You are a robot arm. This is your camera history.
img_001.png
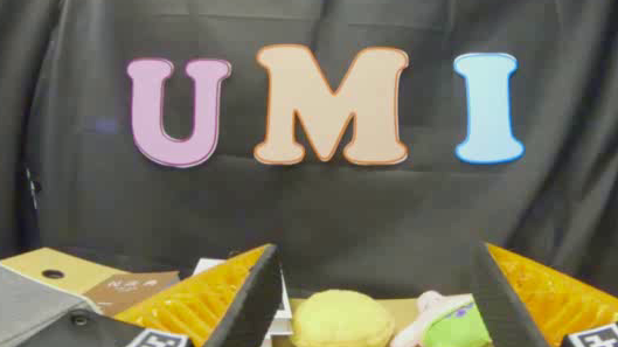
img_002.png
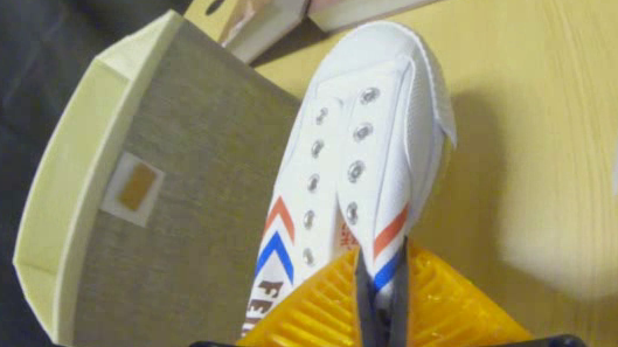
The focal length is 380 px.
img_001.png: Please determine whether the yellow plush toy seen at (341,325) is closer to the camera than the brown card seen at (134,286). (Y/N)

Y

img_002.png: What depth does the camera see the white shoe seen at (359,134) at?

15.1 centimeters

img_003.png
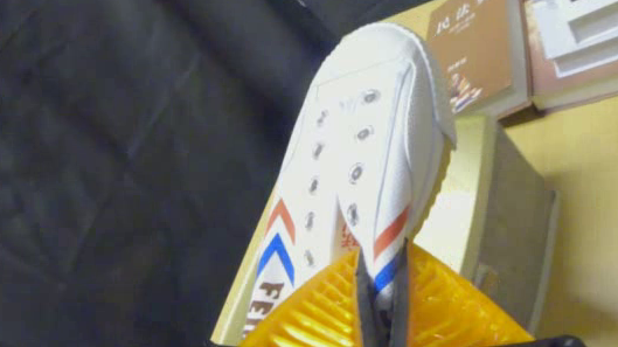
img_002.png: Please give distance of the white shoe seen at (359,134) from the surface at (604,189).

15.8 centimeters

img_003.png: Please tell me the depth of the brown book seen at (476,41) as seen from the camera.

42.0 centimeters

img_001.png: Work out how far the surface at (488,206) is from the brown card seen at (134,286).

82.2 centimeters

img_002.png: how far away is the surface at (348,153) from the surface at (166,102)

14.4 centimeters

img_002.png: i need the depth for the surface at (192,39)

24.5 centimeters

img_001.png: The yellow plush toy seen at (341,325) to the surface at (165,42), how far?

93.3 centimeters

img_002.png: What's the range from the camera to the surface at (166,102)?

23.5 centimeters

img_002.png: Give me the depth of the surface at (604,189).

17.9 centimeters

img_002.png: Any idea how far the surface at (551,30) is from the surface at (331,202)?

22.9 centimeters

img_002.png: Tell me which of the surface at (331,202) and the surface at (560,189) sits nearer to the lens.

the surface at (331,202)

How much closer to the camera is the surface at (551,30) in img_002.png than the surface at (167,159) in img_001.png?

78.0 centimeters

